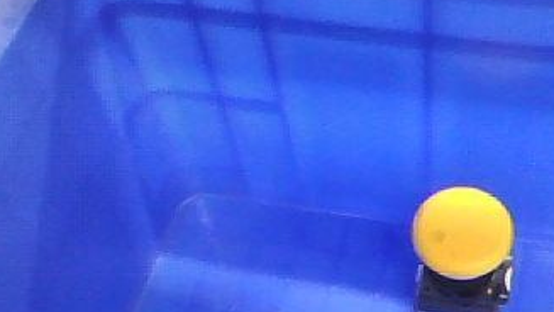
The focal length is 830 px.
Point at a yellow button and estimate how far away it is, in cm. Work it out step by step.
Position in the image: (461, 229)
Opposite edges: (412, 233), (514, 233)
Size in pixels = 514 - 412 = 102 px
Actual size ≈ 3.7 cm
Distance from the camera = focal length * actual size / size in pixels = 830 * 3.7 / 102 = 30.1 cm
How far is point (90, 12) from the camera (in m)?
0.311
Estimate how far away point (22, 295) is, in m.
0.297
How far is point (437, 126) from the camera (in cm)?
33.5
